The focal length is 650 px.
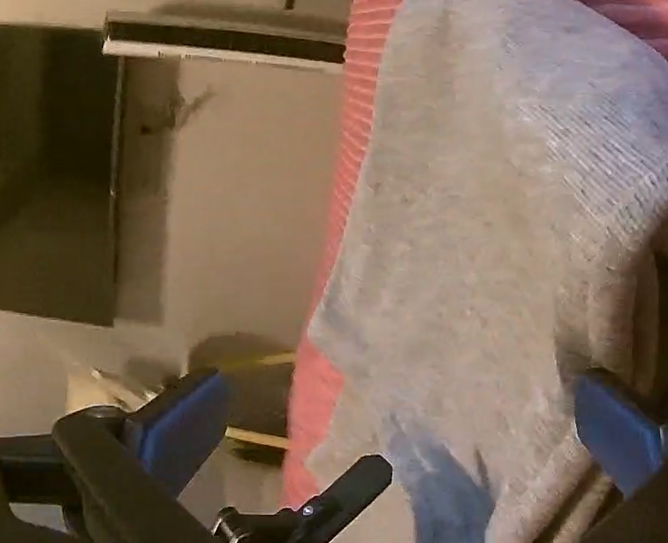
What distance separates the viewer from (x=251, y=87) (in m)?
2.044

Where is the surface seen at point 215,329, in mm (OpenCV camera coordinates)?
(-437, 214, 2400)

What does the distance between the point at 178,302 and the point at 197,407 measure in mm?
2285

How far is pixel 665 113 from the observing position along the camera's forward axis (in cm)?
13.3

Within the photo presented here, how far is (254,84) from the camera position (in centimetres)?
204.1

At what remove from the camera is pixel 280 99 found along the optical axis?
206.8 centimetres

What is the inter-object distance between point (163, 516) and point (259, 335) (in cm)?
238.0

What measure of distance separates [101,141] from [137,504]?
6.759 ft

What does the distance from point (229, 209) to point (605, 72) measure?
2109mm

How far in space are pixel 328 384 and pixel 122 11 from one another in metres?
1.406

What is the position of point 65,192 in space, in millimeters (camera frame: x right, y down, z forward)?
(-874, -241, 2009)

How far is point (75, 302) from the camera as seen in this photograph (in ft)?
7.143

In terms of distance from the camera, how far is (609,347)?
133 mm

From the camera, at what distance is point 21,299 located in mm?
2149

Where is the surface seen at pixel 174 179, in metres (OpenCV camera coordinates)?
(-0.535, -0.297, 2.148)

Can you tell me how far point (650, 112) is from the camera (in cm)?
13.5

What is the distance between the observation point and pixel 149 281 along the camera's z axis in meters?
2.286

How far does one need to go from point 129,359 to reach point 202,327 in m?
0.319
